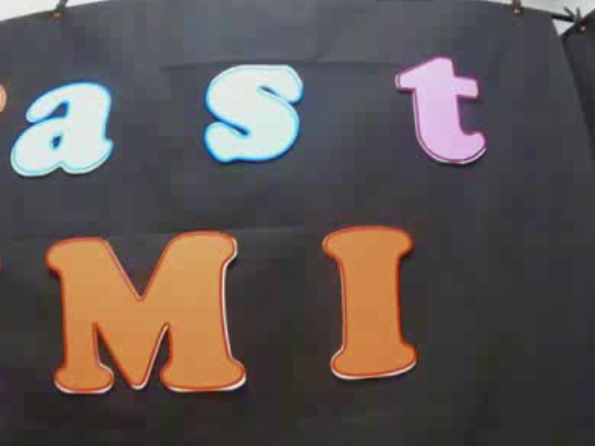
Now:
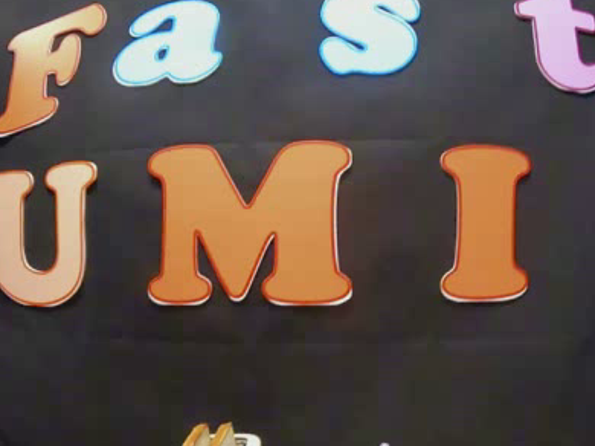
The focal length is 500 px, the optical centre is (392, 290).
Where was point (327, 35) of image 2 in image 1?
[212, 121]
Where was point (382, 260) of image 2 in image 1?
[272, 344]
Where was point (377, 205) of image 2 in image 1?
[264, 292]
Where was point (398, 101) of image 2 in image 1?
[281, 186]
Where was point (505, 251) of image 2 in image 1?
[392, 328]
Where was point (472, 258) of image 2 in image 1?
[359, 337]
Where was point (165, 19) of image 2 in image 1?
[60, 103]
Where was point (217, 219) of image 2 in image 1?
[113, 311]
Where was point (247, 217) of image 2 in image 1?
[141, 309]
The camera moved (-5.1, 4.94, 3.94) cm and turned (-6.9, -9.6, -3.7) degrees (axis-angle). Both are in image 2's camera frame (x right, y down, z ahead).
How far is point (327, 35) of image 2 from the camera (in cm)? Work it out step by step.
In image 1: (212, 121)
Lens distortion: too large to triangulate
Depth ≈ 81.6 cm
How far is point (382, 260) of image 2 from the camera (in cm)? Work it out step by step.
In image 1: (272, 344)
Lens distortion: too large to triangulate
Depth ≈ 80.1 cm
